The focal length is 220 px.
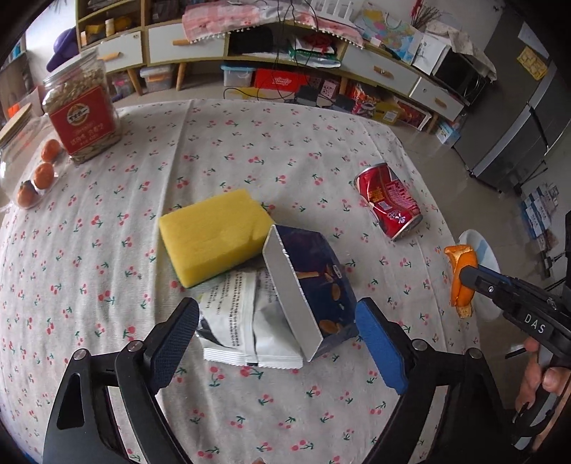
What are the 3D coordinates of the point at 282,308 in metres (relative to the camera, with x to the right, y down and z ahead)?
(0.002, 0.049, 0.155)

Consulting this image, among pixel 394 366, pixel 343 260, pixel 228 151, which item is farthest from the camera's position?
pixel 228 151

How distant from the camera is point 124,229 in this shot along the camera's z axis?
176mm

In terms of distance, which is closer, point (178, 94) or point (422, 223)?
point (422, 223)

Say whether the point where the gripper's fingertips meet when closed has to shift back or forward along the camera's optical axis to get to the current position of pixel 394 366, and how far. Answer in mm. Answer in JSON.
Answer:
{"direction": "back", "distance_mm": 67}

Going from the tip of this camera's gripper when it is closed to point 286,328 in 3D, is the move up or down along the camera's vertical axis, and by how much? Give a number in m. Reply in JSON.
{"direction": "down", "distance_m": 0.027}

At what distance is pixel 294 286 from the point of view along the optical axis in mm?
144

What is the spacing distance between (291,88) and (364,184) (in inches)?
41.30

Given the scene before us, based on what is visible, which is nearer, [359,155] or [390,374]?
[390,374]

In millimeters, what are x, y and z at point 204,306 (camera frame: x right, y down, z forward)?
(-55, 49, 152)

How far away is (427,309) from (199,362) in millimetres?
243

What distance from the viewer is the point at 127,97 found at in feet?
2.58

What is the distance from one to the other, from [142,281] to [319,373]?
170mm

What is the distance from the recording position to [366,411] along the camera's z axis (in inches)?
5.68

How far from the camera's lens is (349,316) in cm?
15.9

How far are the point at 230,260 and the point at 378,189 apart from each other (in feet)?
0.59

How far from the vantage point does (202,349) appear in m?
0.15

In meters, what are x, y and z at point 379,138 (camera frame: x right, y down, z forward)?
(0.180, -0.184, 0.334)

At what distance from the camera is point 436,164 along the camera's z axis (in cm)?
103.1

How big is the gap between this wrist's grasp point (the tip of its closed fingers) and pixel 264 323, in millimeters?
26

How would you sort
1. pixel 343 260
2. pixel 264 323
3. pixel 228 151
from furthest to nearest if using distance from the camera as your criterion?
1. pixel 228 151
2. pixel 343 260
3. pixel 264 323

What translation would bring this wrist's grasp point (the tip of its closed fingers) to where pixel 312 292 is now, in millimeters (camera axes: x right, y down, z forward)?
(23, 0, 15)

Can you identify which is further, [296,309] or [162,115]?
[162,115]

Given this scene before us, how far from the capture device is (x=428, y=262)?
233 mm

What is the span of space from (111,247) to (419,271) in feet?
1.11

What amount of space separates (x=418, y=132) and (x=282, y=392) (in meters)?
1.68

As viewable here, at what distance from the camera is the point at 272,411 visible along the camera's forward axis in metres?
0.14
